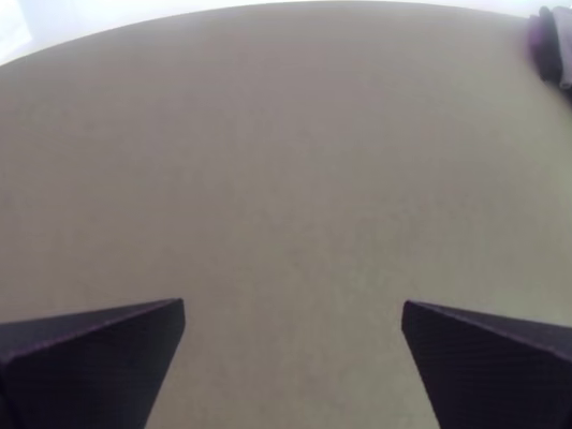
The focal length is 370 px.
The distance from the camera to the spot at pixel (160, 265) is 28 cm.
Judging by eye, the spot at pixel (287, 263) is 30 cm from the camera.
The spot at pixel (303, 40) sits 40 cm from the camera.
The spot at pixel (477, 398) has a depth from the camera of 7 cm.
Weighing the spot at pixel (37, 70) against the spot at pixel (114, 311) for camera distance, the nearer is the spot at pixel (114, 311).
In camera coordinates, the spot at pixel (336, 148) has a depth of 35 cm.
